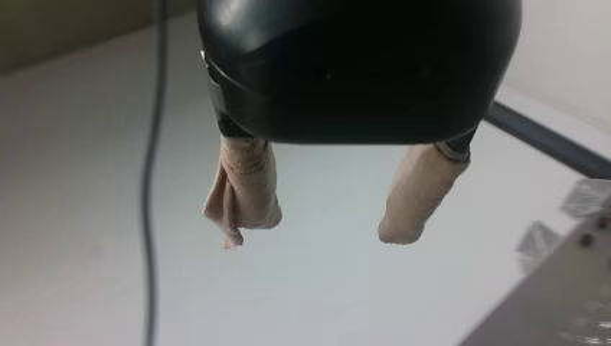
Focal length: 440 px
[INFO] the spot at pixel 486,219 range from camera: 18.7 inches.
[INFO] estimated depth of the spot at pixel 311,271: 17.8 inches.
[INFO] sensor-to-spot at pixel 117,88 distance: 28.3 inches.
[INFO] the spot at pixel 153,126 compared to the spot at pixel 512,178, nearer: The spot at pixel 512,178.
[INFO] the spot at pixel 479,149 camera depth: 22.0 inches.
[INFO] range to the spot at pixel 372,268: 17.5 inches.
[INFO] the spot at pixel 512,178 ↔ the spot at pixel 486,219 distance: 3.3 inches.
